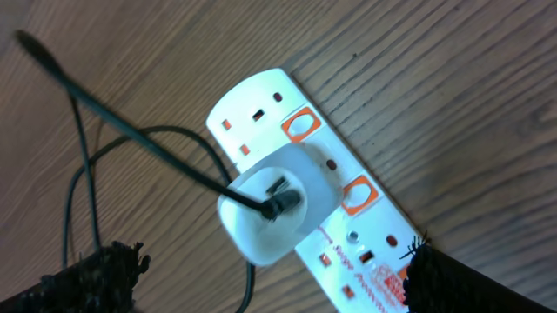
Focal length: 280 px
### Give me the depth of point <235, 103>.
About 19.4 centimetres.

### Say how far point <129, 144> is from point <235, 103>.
About 13.5 centimetres.

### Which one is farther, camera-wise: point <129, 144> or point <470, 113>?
Point <129, 144>.

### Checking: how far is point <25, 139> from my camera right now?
About 32.6 centimetres.

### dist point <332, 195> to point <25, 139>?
About 37.1 centimetres.

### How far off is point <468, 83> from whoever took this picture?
About 16.5 centimetres.

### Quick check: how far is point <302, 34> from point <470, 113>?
About 11.9 centimetres.

